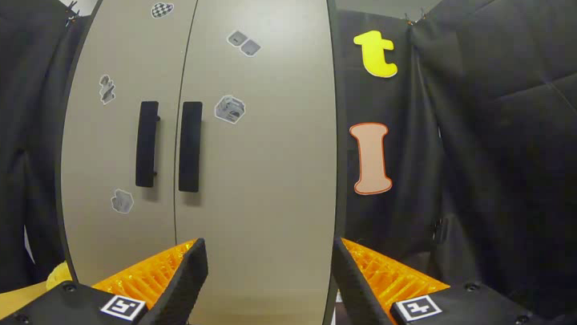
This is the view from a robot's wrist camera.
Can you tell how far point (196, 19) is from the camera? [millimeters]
Around 374 mm.

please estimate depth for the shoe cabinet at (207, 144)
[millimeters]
Around 373 mm.

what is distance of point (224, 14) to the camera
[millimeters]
Around 378 mm.

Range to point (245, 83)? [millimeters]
Around 378 mm.

